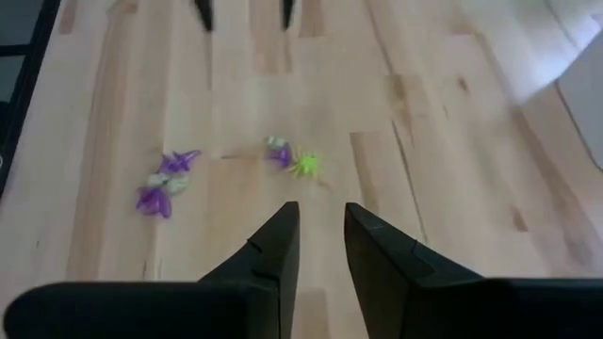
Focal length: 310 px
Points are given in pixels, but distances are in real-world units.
Input: The point at (85, 28) and the point at (352, 144): distance?
Output: About 13.3 in apart.
Input: Depth comparison between the point at (495, 195) and the point at (85, 28): which is farther?
Output: The point at (85, 28) is the more distant one.
Input: how far is it the point at (34, 25) to the point at (220, 316)
Output: roughly 18.7 in
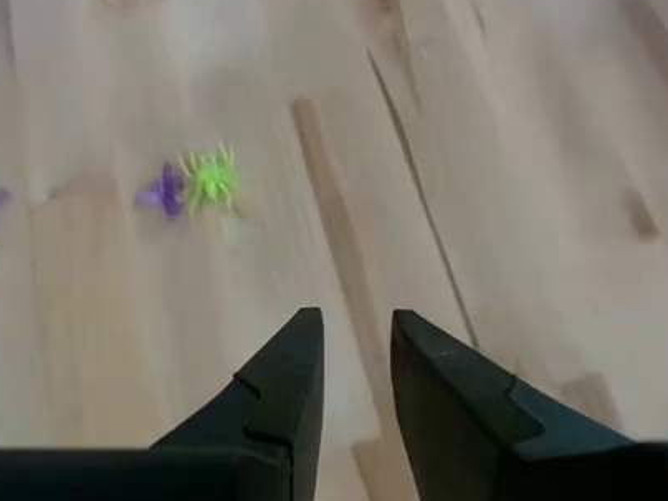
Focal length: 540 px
Input: The point at (326, 162) and the point at (133, 45): distance?
Output: About 4.8 in apart.
Input: Depth comparison between the point at (133, 45) and the point at (543, 376): which is farther?
Output: The point at (133, 45) is the more distant one.
Input: how far is it the point at (543, 376) to the point at (136, 83)
Output: roughly 9.0 in
